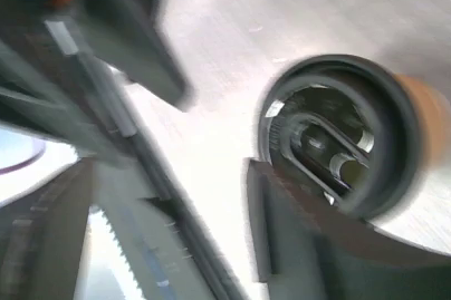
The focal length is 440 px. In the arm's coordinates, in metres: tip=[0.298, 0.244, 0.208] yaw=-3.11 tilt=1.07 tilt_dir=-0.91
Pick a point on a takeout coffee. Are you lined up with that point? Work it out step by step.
Takeout coffee: pixel (345, 135)
Going straight down, the gripper lands at: (313, 143)
Gap right in the picture ≈ 0.017 m
Gap up in the picture ≈ 0.006 m
Picture right, in the arm's axes = (cos(yaw), sin(yaw)) = (cos(-3.11), sin(-3.11)) = (-1.000, -0.032)
Picture up, in the arm's axes = (-sin(yaw), cos(yaw)) = (0.032, -1.000)
Move = gap right × picture right + gap up × picture up = 0.017 × (-1.000, -0.032) + 0.006 × (0.032, -1.000) = (-0.017, -0.007) m
New position = tip + move = (0.298, 0.244) + (-0.017, -0.007) = (0.281, 0.237) m
Length of the move = √((-0.017)² + (-0.007)²) = 0.018 m
Lined up (within 0.02 m)? 0.018 < 0.02, so yes
